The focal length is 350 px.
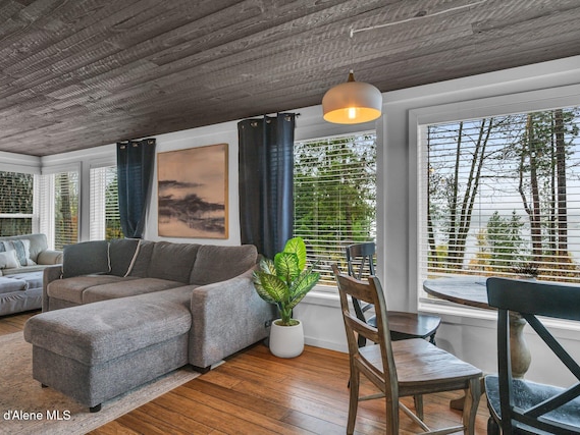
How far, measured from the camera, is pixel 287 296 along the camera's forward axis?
2.99 metres

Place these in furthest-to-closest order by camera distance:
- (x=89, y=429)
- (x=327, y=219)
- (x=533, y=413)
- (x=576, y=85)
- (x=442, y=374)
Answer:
(x=327, y=219) → (x=576, y=85) → (x=89, y=429) → (x=442, y=374) → (x=533, y=413)

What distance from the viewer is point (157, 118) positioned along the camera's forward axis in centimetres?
380

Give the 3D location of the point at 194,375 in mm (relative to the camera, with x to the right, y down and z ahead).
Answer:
(-741, 1221, 2679)

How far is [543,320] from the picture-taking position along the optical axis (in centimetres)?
248

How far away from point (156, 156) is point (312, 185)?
2.35 meters

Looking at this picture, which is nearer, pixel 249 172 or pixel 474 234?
pixel 474 234

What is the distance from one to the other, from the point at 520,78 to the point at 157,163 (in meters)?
4.03

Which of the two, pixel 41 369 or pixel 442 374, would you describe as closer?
pixel 442 374

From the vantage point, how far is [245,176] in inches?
144

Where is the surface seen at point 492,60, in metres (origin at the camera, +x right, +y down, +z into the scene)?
(1.40, -1.09, 2.39)

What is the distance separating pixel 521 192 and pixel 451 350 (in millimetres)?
1313

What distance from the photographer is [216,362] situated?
2848 millimetres

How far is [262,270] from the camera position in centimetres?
317

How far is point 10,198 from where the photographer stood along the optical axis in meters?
5.68

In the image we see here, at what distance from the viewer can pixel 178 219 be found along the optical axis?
4.40m

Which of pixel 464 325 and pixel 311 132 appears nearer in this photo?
pixel 464 325

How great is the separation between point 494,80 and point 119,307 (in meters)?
3.29

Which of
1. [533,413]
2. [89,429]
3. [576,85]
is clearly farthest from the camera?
[576,85]

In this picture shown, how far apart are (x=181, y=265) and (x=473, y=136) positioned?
3.10 metres

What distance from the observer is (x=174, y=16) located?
1.81 metres

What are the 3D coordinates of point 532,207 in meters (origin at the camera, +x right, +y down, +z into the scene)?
(1.75, -0.07, 2.48)

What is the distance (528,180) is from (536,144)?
269 mm
